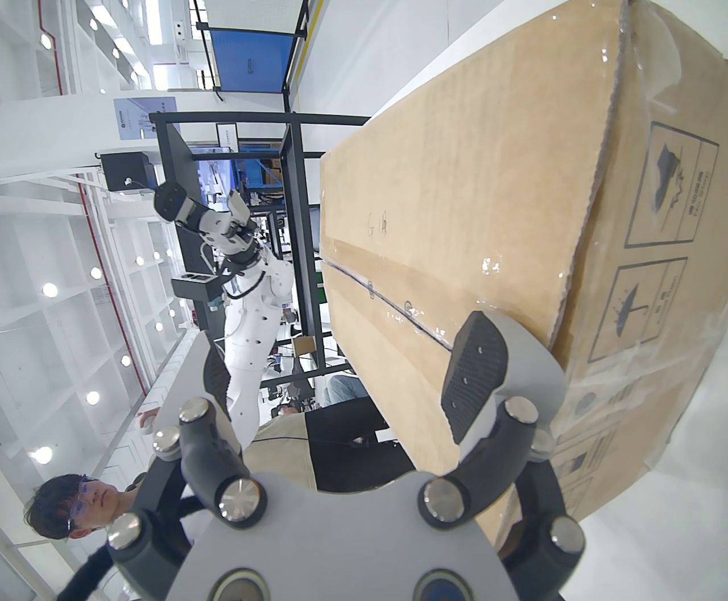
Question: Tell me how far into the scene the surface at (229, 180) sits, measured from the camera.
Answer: 3616 mm

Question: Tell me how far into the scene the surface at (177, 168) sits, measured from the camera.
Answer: 729 mm

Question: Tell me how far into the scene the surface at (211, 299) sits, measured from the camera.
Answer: 402 mm

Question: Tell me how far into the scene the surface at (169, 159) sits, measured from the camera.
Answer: 688 mm

